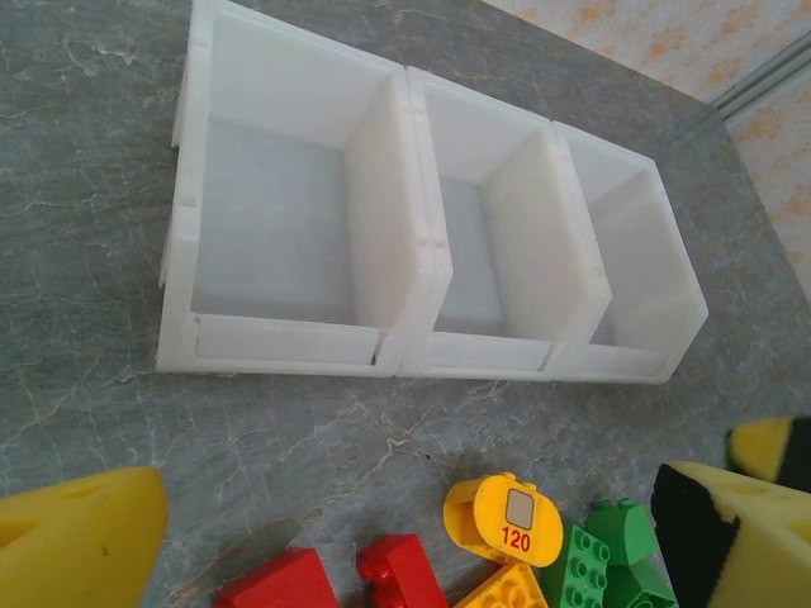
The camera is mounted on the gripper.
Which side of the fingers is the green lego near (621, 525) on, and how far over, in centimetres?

right: 14 cm

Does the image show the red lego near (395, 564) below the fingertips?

yes

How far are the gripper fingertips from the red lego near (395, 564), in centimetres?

roughly 16 cm

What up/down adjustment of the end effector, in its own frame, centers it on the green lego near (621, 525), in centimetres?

down: 19 cm

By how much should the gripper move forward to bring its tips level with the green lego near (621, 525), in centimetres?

roughly 15 cm

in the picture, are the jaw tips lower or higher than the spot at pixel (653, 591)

higher

